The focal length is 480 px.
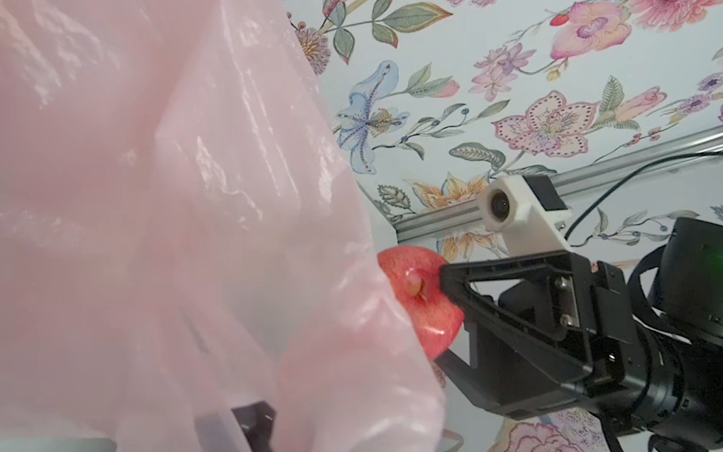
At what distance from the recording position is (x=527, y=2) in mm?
601

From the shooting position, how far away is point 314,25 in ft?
1.919

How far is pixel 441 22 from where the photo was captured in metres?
0.610

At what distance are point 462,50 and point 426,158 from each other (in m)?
0.225

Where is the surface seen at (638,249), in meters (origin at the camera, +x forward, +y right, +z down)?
(0.843, 0.437, 0.029)

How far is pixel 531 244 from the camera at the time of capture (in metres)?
0.345

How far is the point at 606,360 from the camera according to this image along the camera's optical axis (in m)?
0.273

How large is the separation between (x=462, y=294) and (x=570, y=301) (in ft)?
0.189

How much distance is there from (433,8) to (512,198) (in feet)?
1.128

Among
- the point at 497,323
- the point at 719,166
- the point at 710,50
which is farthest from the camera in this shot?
the point at 719,166

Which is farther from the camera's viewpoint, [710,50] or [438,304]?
[710,50]

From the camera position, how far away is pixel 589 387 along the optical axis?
279 millimetres

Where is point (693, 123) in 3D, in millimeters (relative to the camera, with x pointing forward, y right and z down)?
(824, 520, -159)

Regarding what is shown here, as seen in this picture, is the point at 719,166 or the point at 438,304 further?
the point at 719,166

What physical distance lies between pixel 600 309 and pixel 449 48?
45.8 cm

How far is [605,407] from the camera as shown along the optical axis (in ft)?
0.982

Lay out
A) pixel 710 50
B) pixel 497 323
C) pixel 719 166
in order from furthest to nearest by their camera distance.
1. pixel 719 166
2. pixel 710 50
3. pixel 497 323

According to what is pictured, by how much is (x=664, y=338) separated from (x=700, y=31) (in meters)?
0.533

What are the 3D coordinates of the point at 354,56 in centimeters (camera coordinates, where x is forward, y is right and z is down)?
(63.8, -1.4, -21.8)

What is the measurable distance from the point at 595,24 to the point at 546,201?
0.415 metres

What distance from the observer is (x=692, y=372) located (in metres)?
0.311

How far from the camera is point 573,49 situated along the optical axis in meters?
0.674
